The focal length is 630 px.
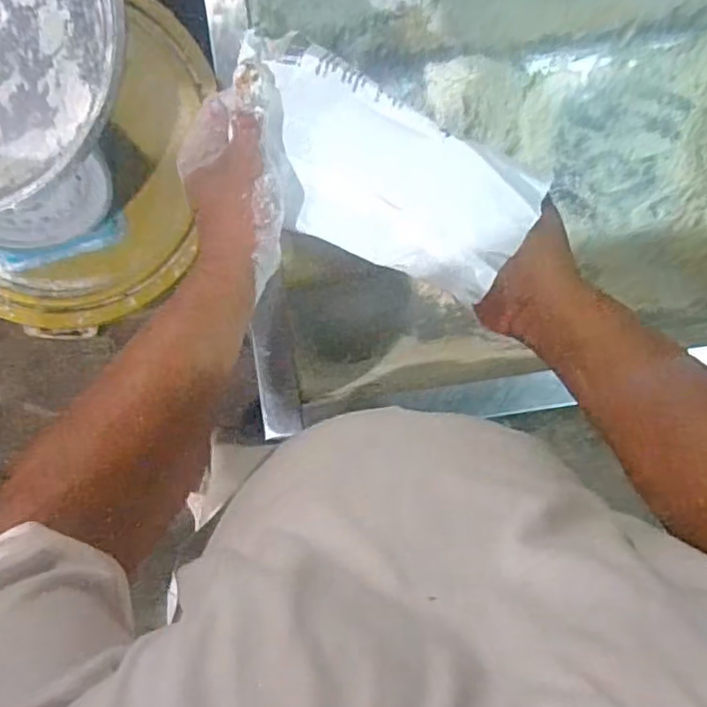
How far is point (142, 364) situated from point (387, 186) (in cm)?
19.0

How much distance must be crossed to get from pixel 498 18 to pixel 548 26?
0.08m

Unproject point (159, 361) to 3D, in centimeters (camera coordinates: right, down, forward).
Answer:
(-12.0, 0.6, 37.4)

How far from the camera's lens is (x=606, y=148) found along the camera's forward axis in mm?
929

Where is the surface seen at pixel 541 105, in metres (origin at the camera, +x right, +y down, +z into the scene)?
(0.244, -0.326, 0.889)

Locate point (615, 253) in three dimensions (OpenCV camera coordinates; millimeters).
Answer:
(354, -132, 910)

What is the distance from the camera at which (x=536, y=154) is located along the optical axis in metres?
0.90

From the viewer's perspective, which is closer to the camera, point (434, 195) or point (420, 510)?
point (420, 510)

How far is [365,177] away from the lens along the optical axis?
41.3cm

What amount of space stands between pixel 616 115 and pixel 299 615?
896 millimetres

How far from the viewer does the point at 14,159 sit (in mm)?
552

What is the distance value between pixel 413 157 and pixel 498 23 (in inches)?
20.57

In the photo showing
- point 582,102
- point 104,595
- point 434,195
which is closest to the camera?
point 104,595

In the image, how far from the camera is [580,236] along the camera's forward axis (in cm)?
91.5

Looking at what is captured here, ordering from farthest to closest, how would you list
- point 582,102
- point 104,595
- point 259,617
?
point 582,102 → point 104,595 → point 259,617

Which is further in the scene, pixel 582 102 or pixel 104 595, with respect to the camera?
pixel 582 102

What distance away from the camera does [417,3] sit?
773 millimetres

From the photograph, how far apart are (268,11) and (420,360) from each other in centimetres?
43.0

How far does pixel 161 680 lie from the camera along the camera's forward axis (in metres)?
0.19

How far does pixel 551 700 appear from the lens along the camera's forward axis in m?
0.20

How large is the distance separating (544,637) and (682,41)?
2.966ft

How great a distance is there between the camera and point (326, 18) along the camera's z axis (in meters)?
0.76
